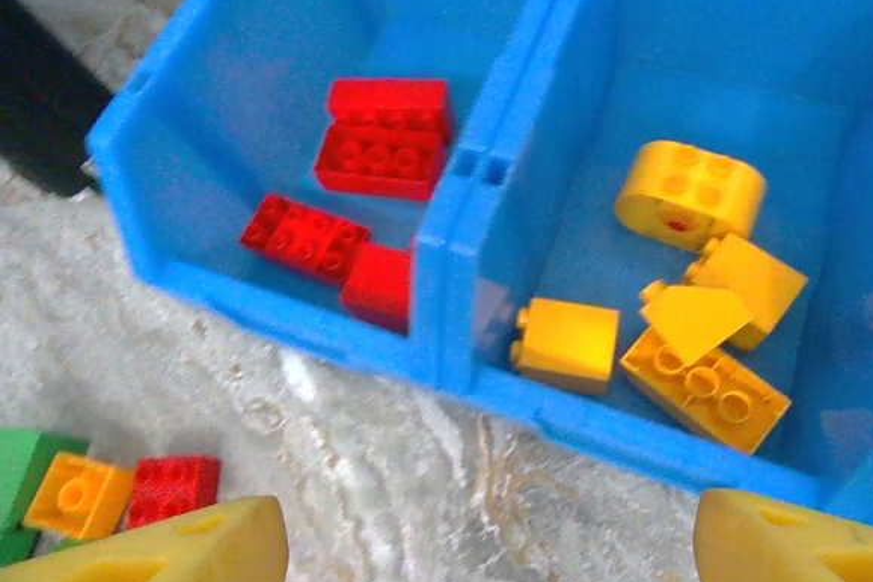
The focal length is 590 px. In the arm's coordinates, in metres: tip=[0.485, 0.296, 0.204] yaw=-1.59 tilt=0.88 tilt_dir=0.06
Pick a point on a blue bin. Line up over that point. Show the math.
Blue bin: at (453, 223)
Where the gripper would land: (536, 553)
Error right in the image ≈ -0.017 m
Error up in the image ≈ 0.096 m
Image right, in the arm's axes = (cos(yaw), sin(yaw)) = (cos(-1.59), sin(-1.59)) = (-0.019, -1.000)
Image up, in the arm's axes = (-sin(yaw), cos(yaw)) = (1.000, -0.019)
Move = error right × image right + error up × image up = -0.017 × (-0.019, -1.000) + 0.096 × (1.000, -0.019) = (0.096, 0.015) m
New position = tip + move = (0.485, 0.296) + (0.096, 0.015) = (0.581, 0.311) m
Length of the move = √(0.096² + 0.015²) = 0.097 m
Lined up to begin with (within 0.02 m)? 0.097 ≥ 0.02, so no
